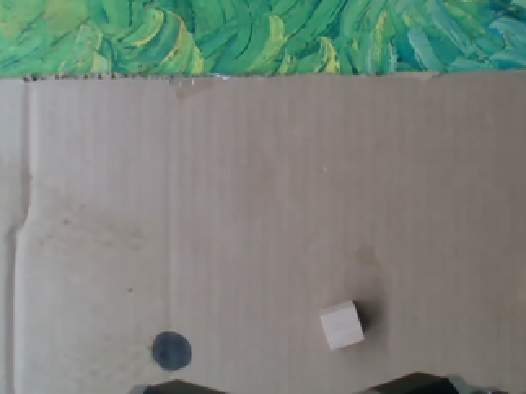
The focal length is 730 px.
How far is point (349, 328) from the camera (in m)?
0.398
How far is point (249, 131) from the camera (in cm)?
41.8
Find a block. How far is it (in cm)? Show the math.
Position in the image: (341, 321)
Opposite edges: (335, 307), (348, 344)
Apparent size = √((348 - 335)² + (344 - 307)²) = 39 px
Real size ≈ 2.1 cm
Depth = focal length · real size / apparent size = 730 · 2.1 / 39 = 39.3 cm
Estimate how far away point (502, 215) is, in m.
0.419
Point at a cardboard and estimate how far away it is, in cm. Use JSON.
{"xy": [214, 204], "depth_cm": 41.6}
